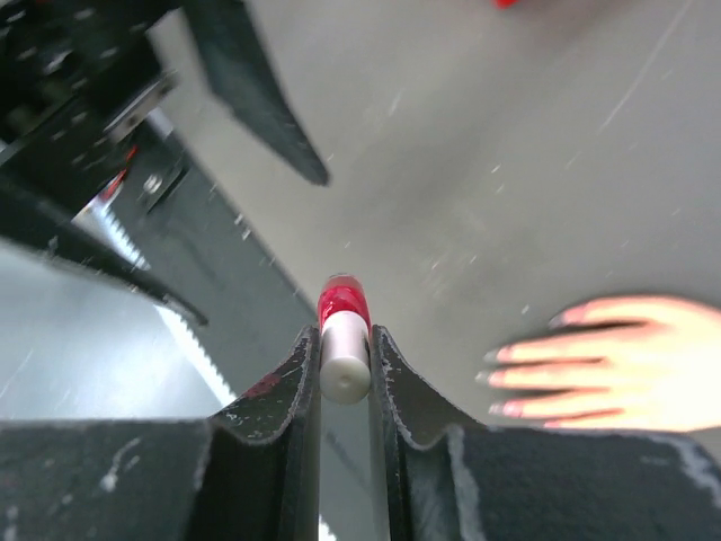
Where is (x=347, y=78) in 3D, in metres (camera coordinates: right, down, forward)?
(-0.011, -0.174, 0.390)

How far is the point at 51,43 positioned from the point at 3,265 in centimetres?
50.3

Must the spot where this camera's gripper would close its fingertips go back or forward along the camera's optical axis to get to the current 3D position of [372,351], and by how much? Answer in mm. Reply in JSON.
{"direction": "back", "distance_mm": 24}

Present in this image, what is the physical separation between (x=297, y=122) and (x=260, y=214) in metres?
0.237

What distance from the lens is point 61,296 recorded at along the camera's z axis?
0.496m

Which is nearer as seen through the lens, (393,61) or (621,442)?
(621,442)

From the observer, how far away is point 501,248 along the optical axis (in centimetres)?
34.3

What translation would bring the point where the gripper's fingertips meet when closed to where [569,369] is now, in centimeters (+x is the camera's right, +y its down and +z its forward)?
(14.6, 4.5, 15.0)

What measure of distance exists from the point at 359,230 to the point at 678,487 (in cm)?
35.6

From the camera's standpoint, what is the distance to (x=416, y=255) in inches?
14.37

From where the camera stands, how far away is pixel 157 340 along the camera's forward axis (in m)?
0.448

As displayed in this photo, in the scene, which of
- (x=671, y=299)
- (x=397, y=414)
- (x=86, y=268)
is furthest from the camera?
(x=671, y=299)

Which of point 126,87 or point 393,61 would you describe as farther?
point 393,61

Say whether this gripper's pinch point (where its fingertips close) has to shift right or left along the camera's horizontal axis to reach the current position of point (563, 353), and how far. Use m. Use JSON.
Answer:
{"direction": "right", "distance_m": 0.144}

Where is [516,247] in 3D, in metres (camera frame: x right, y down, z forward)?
(0.120, -0.021, 0.339)

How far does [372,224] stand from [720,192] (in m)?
0.249

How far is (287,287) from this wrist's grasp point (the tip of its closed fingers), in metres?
0.260

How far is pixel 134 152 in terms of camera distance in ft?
1.516

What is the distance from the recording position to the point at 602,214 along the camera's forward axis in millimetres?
320

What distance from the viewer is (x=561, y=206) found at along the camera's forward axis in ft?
1.079

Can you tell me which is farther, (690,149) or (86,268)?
(690,149)

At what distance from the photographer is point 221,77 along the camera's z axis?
0.615 feet

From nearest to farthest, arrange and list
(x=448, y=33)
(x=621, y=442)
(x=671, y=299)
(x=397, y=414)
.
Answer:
1. (x=621, y=442)
2. (x=397, y=414)
3. (x=671, y=299)
4. (x=448, y=33)

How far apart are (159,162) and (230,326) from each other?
18.7 centimetres

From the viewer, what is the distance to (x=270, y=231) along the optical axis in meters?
0.412

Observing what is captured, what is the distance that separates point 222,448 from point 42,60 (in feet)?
0.574

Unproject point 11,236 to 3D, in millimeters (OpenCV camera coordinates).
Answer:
(-110, -12, 138)
